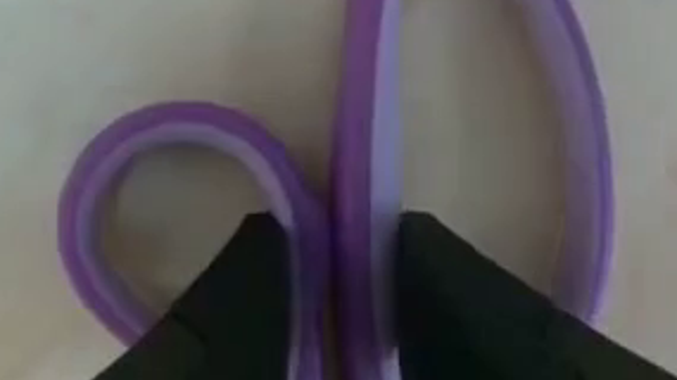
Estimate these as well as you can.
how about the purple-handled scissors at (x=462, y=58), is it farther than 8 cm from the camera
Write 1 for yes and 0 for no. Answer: 1
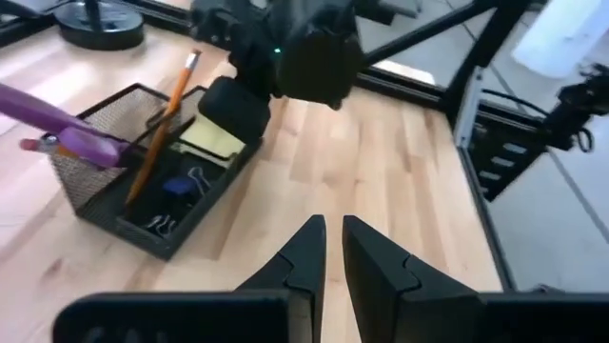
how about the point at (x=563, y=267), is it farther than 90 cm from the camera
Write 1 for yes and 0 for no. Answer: 1
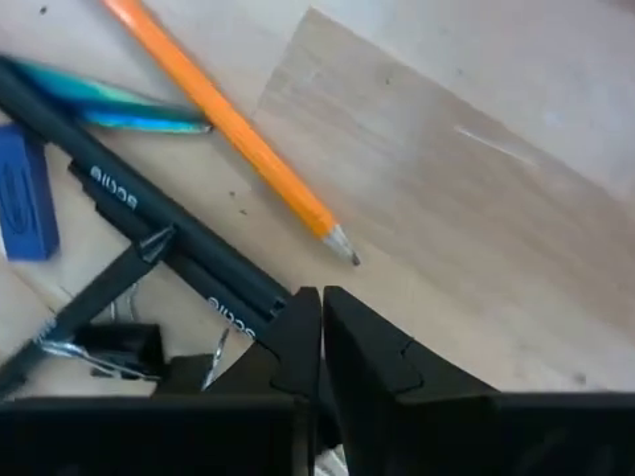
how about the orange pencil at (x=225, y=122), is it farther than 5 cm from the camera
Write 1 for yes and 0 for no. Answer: 1
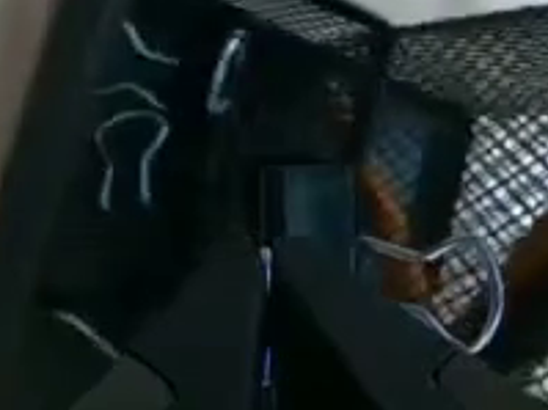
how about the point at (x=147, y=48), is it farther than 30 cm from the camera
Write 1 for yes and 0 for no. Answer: 0
